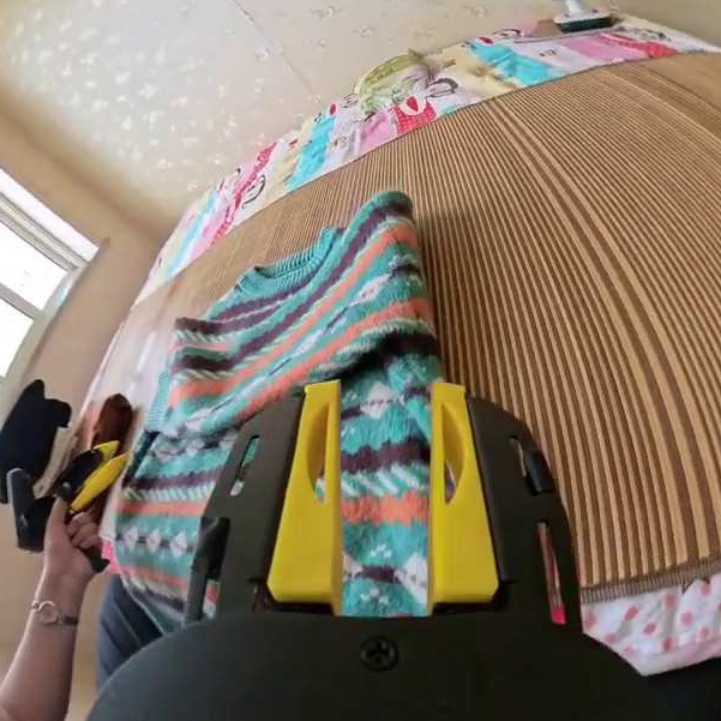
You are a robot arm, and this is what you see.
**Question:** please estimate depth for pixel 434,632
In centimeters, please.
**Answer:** It's 4.3 centimeters away.

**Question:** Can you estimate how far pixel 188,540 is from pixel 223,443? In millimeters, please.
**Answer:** ~145 millimeters

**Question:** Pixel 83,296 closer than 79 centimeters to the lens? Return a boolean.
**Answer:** False

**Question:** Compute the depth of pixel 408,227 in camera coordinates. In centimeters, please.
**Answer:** 40.2 centimeters.

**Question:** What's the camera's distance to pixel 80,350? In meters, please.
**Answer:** Its depth is about 1.603 meters.

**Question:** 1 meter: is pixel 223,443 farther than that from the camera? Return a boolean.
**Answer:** False

